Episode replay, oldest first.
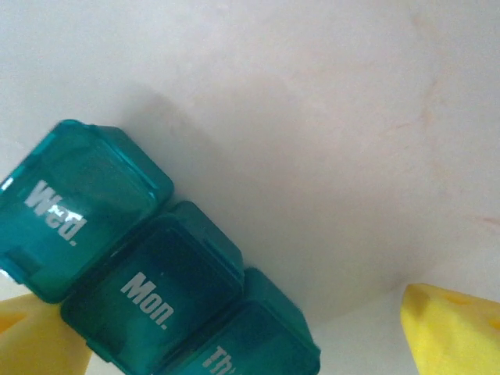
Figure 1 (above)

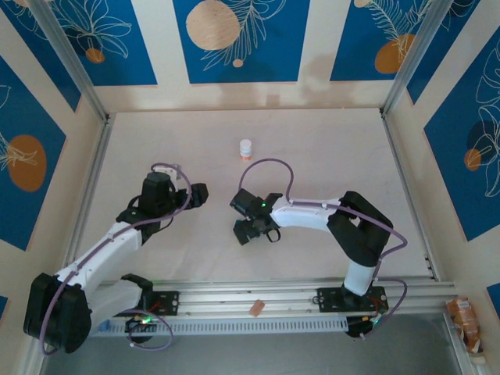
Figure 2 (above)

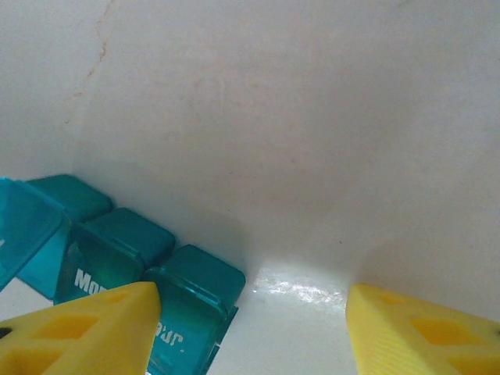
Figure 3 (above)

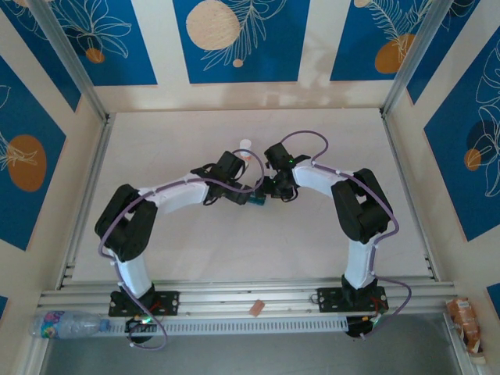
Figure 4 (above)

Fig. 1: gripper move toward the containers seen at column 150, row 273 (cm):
2.5 to the left, 2.0 up, 1.2 back
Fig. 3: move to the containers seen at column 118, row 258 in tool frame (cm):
4.1 to the left, 1.1 up, 0.4 forward
